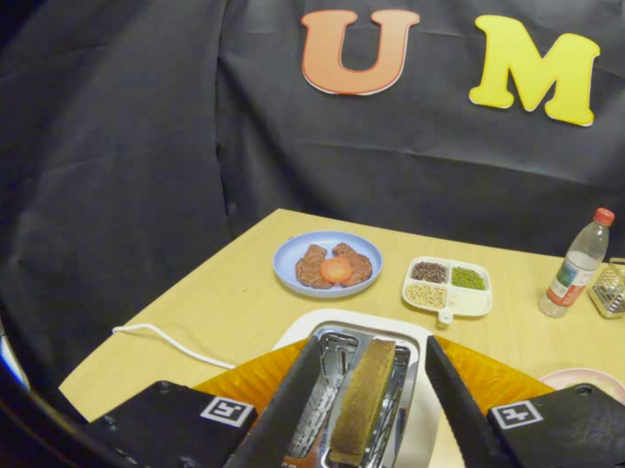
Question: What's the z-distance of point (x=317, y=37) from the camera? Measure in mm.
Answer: 607 millimetres

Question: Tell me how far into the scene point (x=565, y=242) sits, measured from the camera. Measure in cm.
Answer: 59.1 centimetres

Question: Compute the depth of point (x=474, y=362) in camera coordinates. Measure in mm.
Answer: 101 millimetres

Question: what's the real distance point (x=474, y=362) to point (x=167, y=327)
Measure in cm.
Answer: 43.2 centimetres

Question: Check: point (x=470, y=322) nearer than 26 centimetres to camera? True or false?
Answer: false

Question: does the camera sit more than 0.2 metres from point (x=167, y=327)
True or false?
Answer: true

